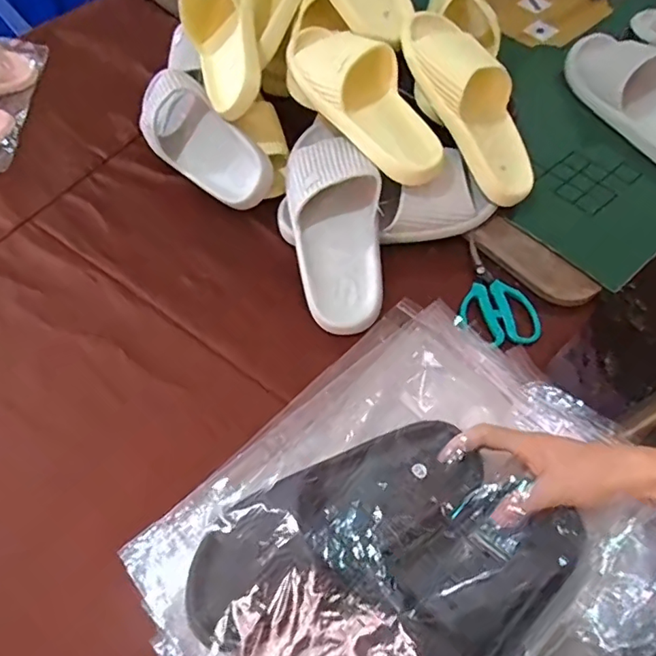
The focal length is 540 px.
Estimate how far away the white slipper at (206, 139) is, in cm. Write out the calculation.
Edges: (148, 86), (258, 204)
Actual size across the view ≈ 21.1 cm
Size in the image = √((258 − 148)² + (204 − 86)²) = 161 px
Depth = focal length × actual size / size in the image = 540 × 21.1 / 161 = 70.8 cm
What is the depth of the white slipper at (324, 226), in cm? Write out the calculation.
Edges: (328, 123), (331, 334)
Actual size across the view ≈ 24.3 cm
Size in the image = √((331 − 328)² + (334 − 123)²) = 211 px
Depth = focal length × actual size / size in the image = 540 × 24.3 / 211 = 62.2 cm
